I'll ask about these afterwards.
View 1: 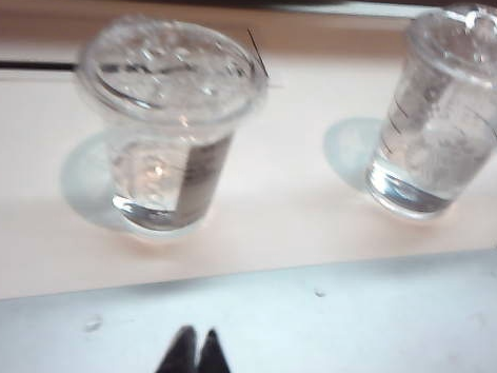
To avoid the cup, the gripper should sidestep right.
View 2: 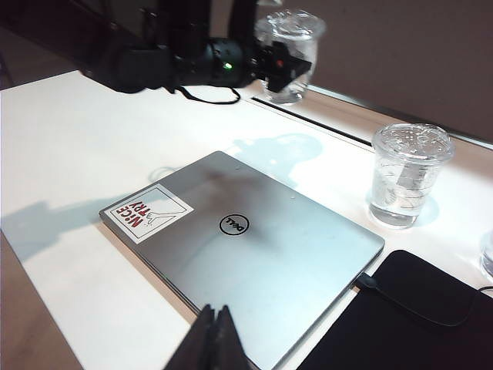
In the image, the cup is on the right.
